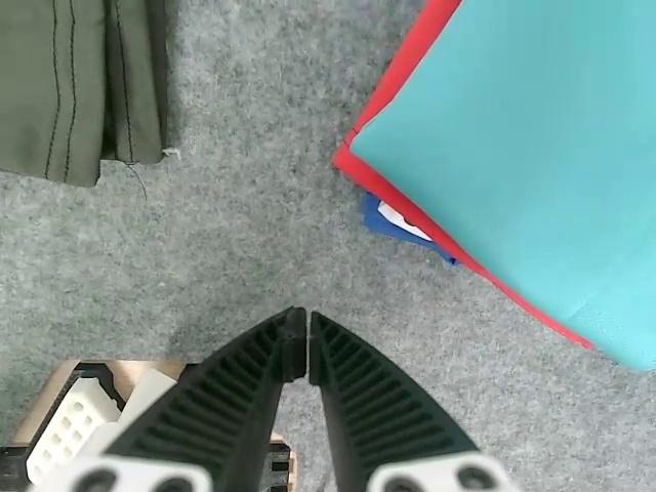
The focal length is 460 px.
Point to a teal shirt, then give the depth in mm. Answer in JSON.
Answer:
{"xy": [534, 155], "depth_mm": 162}

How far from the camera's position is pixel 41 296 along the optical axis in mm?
227

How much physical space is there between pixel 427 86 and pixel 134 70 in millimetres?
131

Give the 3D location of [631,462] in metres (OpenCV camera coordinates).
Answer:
(0.193, 0.142, 0.303)

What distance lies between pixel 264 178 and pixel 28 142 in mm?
106

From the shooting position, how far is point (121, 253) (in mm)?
226

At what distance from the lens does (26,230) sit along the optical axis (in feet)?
0.715

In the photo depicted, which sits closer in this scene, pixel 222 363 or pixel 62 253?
pixel 222 363

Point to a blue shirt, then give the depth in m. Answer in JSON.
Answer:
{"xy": [378, 217], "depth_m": 0.212}

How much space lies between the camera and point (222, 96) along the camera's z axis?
21.2 cm

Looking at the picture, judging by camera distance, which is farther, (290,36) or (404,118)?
(290,36)

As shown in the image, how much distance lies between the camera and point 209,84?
210 mm

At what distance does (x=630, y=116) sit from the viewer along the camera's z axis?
0.157 meters

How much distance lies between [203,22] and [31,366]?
0.623 feet

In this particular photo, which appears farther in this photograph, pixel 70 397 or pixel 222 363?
pixel 70 397

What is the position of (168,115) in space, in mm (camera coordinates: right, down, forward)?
(-77, -60, 212)

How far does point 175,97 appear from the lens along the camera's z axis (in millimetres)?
210

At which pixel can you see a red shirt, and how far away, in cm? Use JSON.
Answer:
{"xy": [354, 159], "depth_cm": 18.7}

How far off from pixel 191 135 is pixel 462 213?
0.424 feet

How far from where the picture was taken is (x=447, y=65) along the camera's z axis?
0.523 ft
